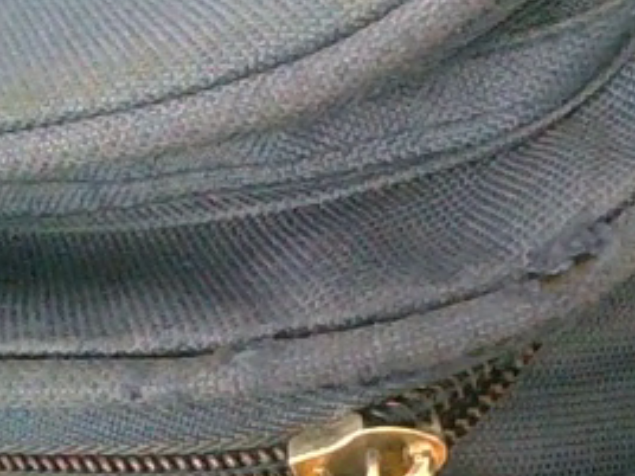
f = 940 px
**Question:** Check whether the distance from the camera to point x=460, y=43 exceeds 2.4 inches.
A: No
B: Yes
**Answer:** B

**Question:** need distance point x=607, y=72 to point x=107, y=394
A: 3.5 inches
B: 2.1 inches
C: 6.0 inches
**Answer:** B

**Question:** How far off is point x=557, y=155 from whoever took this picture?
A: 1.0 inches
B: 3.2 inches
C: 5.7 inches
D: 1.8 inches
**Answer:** B

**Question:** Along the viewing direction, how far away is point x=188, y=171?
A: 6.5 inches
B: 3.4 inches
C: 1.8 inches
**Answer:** B

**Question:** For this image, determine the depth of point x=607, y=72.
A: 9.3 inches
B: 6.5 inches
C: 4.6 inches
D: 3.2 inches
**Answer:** D

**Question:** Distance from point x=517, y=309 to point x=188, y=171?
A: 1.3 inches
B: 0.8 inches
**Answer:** A

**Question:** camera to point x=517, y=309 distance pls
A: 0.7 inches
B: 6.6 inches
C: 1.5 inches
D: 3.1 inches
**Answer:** D

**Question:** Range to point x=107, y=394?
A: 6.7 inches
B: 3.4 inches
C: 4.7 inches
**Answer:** B

